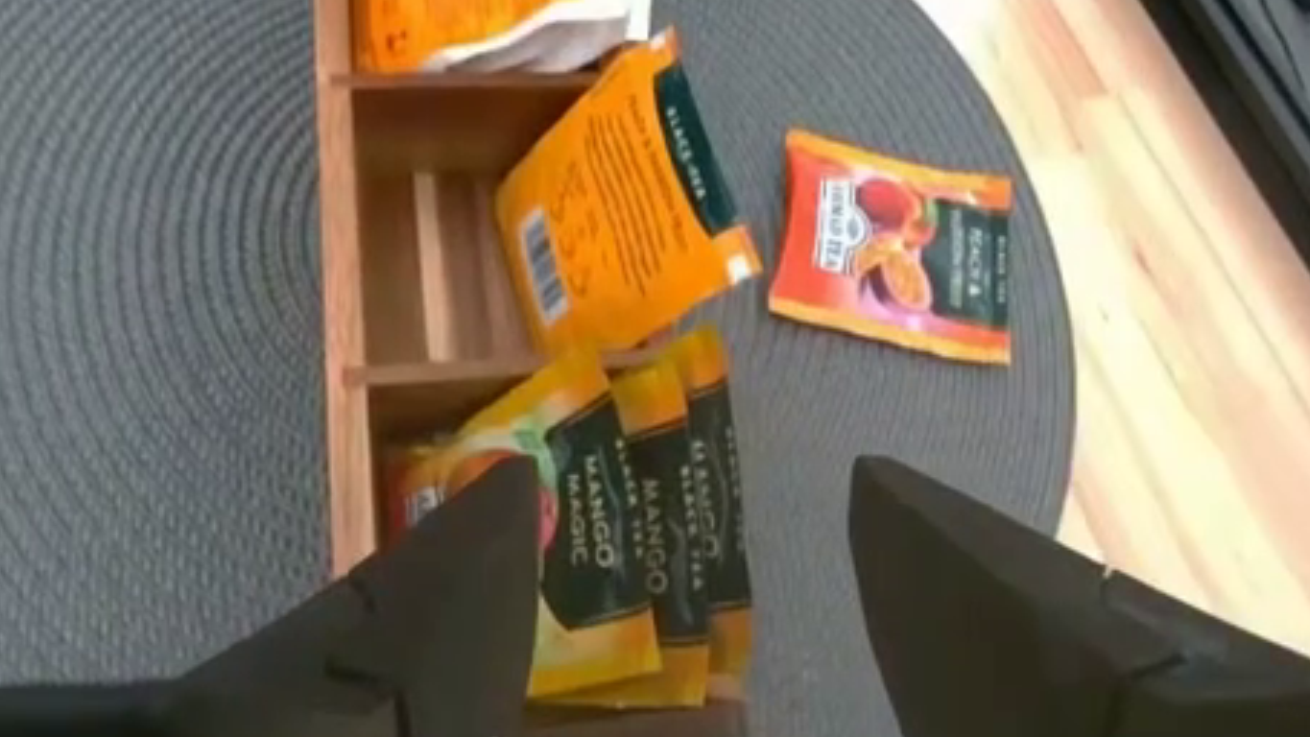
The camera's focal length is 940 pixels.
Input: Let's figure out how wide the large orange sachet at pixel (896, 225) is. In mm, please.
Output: Around 74 mm.
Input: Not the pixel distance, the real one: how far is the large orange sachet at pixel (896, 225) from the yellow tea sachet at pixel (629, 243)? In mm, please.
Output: Around 114 mm.
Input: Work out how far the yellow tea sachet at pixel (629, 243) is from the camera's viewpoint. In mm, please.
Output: Around 217 mm.
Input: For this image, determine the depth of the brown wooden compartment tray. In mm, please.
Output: Around 247 mm.
